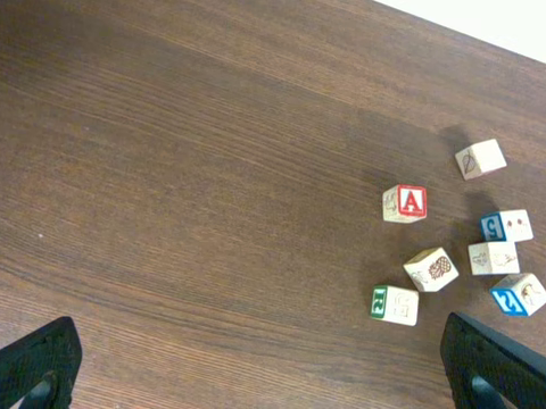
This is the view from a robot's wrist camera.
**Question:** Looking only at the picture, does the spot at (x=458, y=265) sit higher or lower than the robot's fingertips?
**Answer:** Higher

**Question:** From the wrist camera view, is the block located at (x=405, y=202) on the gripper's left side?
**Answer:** No

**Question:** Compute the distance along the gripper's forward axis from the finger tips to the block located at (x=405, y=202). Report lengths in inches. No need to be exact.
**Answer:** Around 10 in

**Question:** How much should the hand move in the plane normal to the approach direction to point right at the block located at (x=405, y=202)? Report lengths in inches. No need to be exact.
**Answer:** Right 5 in; down 3 in

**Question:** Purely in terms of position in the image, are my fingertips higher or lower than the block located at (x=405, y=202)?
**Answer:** Lower

